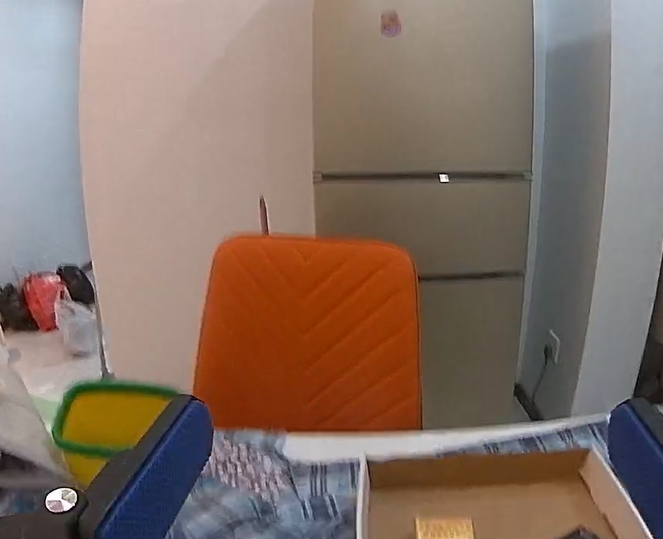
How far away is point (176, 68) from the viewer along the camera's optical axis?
57.37 inches

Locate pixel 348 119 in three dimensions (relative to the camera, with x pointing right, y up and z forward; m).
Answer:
(0.033, 0.331, 1.012)

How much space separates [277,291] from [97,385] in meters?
0.34

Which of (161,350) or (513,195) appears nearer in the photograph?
(513,195)

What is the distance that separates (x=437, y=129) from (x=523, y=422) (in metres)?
1.19

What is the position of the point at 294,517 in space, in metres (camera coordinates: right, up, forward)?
(-0.042, -0.232, 0.402)

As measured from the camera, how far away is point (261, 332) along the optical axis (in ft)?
2.45

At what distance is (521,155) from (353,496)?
0.88 metres

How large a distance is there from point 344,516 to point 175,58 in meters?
1.51

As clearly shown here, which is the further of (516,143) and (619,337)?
(619,337)

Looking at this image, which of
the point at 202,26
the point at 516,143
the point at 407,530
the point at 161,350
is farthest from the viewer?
the point at 161,350

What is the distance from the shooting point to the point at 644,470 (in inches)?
3.08

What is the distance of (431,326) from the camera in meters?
1.15

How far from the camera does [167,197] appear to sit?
1590 millimetres

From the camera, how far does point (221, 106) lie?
149.3 centimetres

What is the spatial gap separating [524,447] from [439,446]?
0.10 meters

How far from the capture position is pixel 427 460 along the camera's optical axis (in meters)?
0.42

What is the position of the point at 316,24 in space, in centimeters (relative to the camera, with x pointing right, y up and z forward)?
(-4.9, 53.9, 95.1)

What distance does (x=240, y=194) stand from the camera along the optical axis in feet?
5.18

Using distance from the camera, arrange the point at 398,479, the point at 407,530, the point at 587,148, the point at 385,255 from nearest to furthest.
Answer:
the point at 407,530
the point at 398,479
the point at 385,255
the point at 587,148

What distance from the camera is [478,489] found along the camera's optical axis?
1.376 ft

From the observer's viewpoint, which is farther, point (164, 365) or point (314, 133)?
point (164, 365)

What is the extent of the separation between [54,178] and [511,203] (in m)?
3.06
